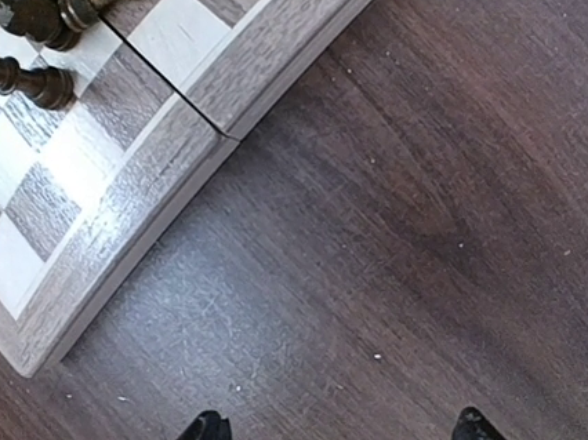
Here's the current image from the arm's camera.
- range offset pixel [142, 360] behind pixel [552, 77]: 3.3cm
- how much farther pixel [58, 429] is than pixel [360, 90]: 3.3cm
- the dark brown bench at [504, 200] depth estimate: 17.0cm
- depth at pixel [50, 29]: 14.6cm
- depth at pixel [98, 320]: 19.8cm
- range pixel [50, 29] to the dark brown bench at [504, 200]: 18.4cm
